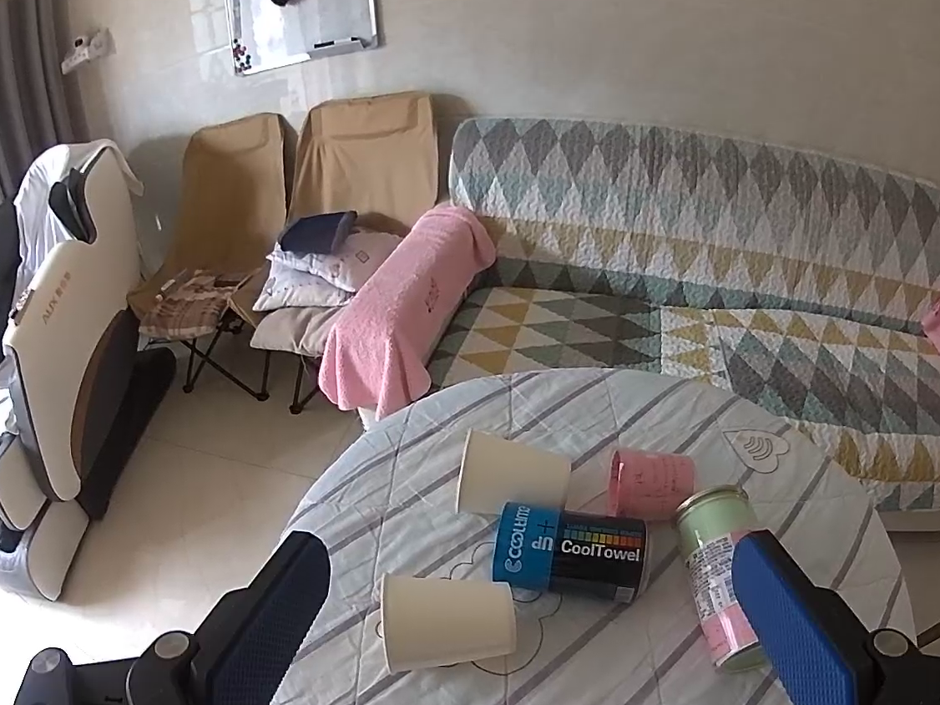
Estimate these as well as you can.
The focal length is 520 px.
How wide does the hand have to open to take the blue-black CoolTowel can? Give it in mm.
57 millimeters.
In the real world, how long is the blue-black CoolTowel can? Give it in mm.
105 millimeters.
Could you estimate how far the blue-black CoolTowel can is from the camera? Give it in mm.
350 millimeters.
